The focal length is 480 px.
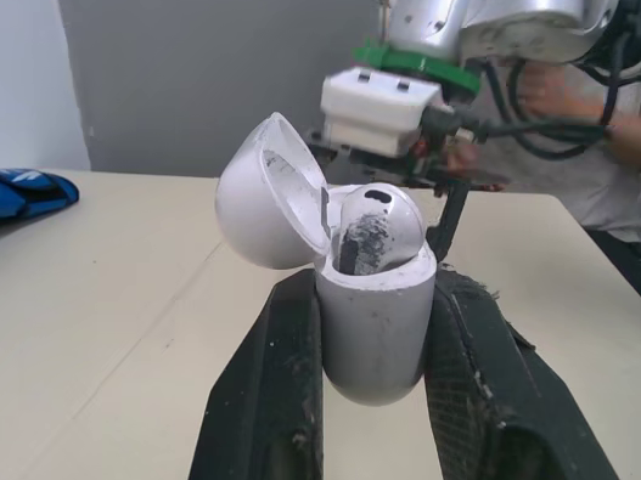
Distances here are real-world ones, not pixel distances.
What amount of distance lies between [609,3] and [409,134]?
150 millimetres

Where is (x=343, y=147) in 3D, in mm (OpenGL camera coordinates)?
(11, 45, -236)

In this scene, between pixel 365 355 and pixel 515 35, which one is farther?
pixel 515 35

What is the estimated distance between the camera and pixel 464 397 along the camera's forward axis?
65mm

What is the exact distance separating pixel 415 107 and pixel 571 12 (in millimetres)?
112

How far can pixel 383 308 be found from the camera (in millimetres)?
72

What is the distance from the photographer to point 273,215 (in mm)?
80

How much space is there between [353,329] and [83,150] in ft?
2.875

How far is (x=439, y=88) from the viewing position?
0.228 metres

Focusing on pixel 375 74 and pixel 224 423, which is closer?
pixel 224 423

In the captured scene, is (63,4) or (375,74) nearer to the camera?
(375,74)

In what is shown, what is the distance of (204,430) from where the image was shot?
6.1 centimetres

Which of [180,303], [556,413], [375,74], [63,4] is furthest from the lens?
[63,4]

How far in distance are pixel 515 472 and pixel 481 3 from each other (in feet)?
0.823

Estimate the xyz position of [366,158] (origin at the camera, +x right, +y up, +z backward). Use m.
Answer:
(0.023, 0.041, -0.242)

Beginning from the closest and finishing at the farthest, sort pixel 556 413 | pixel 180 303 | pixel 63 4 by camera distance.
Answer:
pixel 556 413 → pixel 180 303 → pixel 63 4

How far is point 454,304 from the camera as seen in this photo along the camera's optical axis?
74mm

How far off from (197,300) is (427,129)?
0.236 metres

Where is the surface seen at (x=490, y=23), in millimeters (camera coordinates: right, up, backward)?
(90, 114, -248)

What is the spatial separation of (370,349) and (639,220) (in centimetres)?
106.3

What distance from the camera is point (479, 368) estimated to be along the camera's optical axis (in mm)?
63

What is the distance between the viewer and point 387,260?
2.97 inches

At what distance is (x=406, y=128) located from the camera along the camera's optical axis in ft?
0.698
